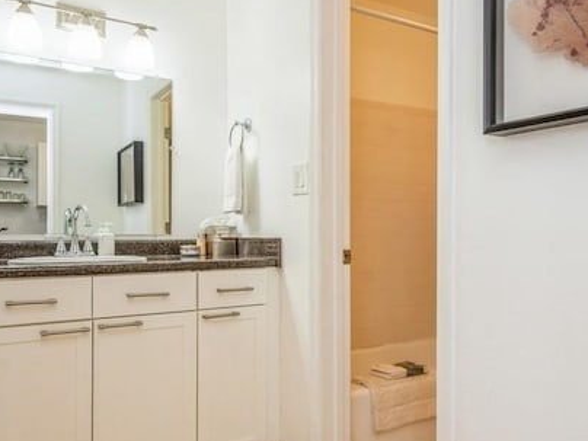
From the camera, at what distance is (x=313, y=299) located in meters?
2.06

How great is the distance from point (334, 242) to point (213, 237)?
70cm

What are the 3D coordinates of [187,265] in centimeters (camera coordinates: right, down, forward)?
(-41, 17, 209)

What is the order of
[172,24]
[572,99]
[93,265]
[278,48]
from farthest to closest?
[172,24], [278,48], [93,265], [572,99]

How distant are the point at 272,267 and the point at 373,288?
830 millimetres

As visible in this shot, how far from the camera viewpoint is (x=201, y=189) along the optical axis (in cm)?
280

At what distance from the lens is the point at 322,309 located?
204 cm

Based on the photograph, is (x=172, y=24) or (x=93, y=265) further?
(x=172, y=24)

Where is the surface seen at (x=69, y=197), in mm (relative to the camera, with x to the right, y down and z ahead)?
(-1018, -108, 2481)

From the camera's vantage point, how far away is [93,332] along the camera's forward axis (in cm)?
192

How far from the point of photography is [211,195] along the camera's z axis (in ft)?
9.25

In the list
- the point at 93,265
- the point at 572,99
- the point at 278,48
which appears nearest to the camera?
the point at 572,99

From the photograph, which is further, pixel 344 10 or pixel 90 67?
pixel 90 67

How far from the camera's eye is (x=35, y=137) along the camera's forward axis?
2.42m

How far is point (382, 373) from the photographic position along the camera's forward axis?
251cm

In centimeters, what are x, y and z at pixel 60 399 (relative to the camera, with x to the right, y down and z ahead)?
(-78, 60, 186)

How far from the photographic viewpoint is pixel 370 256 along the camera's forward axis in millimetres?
2883

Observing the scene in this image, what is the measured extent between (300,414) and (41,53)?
6.33 feet

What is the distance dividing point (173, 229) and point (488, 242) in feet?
5.79

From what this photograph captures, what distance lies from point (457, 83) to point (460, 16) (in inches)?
7.0

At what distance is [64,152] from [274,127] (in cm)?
97

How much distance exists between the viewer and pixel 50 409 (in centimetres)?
185

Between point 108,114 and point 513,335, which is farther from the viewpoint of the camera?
point 108,114
